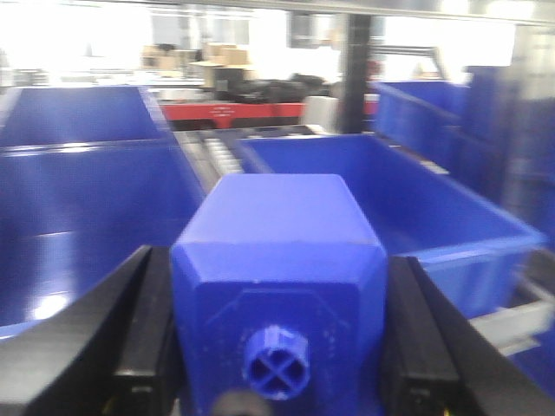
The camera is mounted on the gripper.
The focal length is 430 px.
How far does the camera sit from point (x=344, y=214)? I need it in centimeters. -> Point (x=344, y=214) sits about 10.2 centimeters away.
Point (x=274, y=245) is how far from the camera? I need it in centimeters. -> Approximately 8.7 centimeters.
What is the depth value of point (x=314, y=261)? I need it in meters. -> Looks like 0.083 meters.
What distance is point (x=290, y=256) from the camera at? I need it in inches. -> Depth: 3.3 inches.
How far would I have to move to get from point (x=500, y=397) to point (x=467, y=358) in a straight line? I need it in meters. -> Approximately 0.011 meters.
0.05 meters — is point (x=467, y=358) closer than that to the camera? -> no
